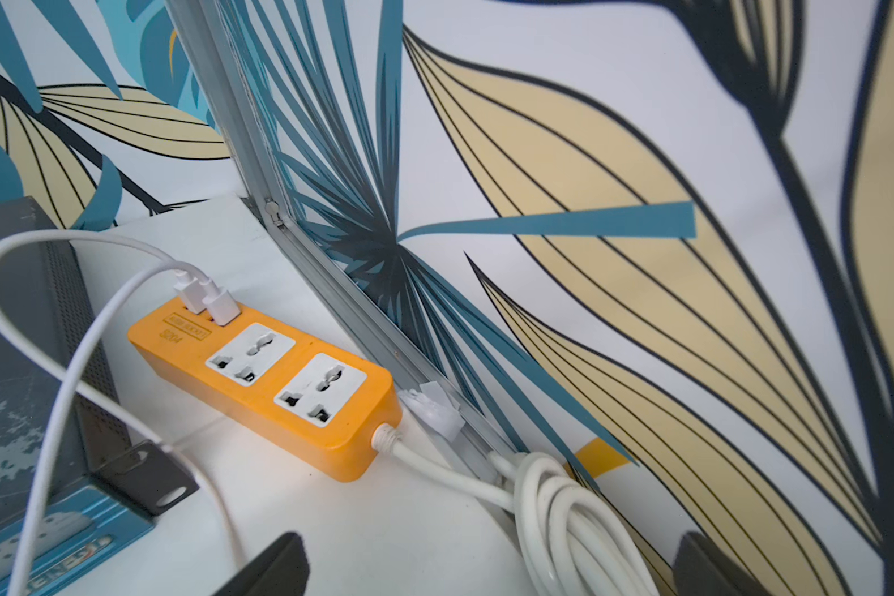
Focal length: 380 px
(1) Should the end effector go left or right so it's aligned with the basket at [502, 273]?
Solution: I'd need a view that shows the basket, and this one doesn't.
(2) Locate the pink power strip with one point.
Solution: No pink power strip in view, so I can't say.
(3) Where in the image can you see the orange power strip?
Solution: [266, 377]
